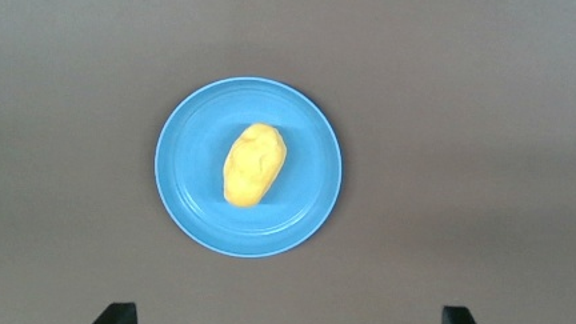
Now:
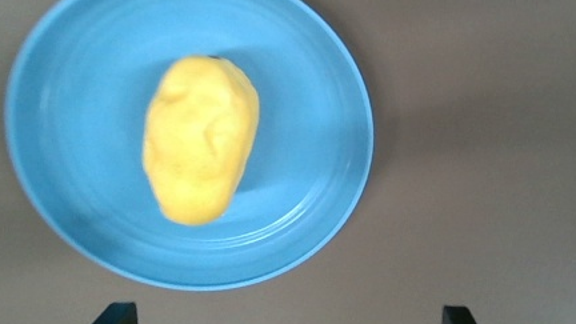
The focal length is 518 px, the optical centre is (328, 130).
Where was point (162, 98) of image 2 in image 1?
[242, 138]
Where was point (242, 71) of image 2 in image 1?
[281, 136]
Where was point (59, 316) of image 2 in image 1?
[134, 258]
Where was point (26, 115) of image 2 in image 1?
[168, 134]
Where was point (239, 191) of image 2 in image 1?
[261, 202]
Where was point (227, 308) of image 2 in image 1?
[233, 277]
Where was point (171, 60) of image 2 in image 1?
[248, 124]
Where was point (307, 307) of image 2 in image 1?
[281, 288]
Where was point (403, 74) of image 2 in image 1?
[363, 158]
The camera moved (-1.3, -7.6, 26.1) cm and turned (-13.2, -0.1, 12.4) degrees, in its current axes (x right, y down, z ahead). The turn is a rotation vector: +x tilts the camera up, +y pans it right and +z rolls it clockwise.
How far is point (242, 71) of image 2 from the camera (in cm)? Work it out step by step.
In image 1: (281, 136)
Lens distortion: small
Corrected for the turn = (281, 136) rotated by (13.2, 0.1, -12.4) degrees = (270, 26)
Parallax in y = 26 - 71 = -45 px
Pixels from centre = 26 - 130 = -104 px
Depth = (focal length * move down - pixels from centre * move ahead) / parallax = (518 * (-7.6) - (-104) * 26.1) / (-45) = (-3936.8 - (-2714.4)) / (-45) = -1222.4 / (-45) = 27.2 cm
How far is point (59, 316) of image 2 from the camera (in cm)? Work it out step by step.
In image 1: (134, 258)
Lens distortion: small
Corrected for the turn = (134, 258) rotated by (13.2, 0.1, -12.4) degrees = (160, 174)
Parallax in y = 174 - 316 = -142 px
Pixels from centre = 174 - 130 = 44 px
Depth = (focal length * move down - pixels from centre * move ahead) / parallax = (518 * (-7.6) - 44 * 26.1) / (-142) = (-3936.8 - 1148.4) / (-142) = -5085.2 / (-142) = 35.8 cm
